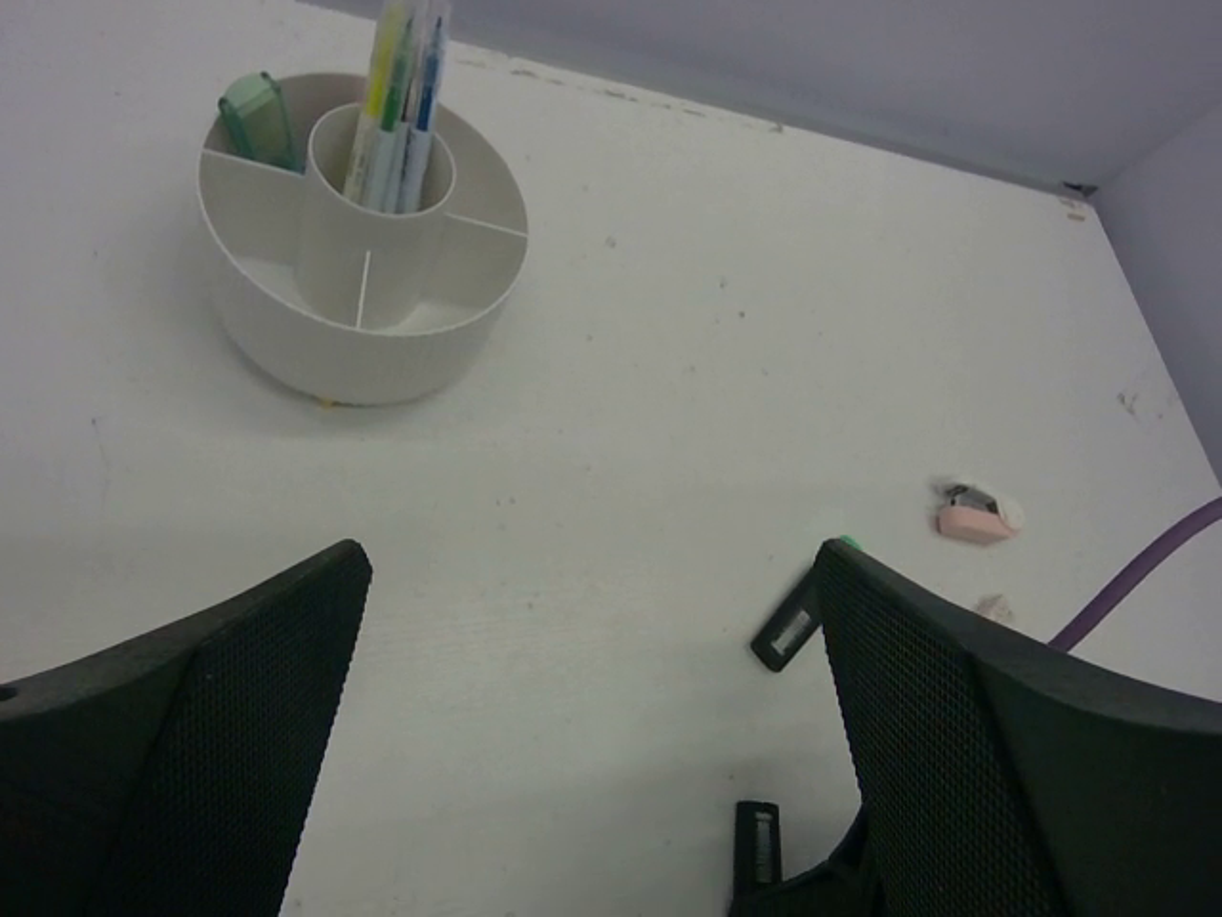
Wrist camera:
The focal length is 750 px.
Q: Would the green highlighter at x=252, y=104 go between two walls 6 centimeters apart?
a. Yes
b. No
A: a
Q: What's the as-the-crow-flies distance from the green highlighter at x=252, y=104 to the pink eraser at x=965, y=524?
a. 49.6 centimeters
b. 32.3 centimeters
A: a
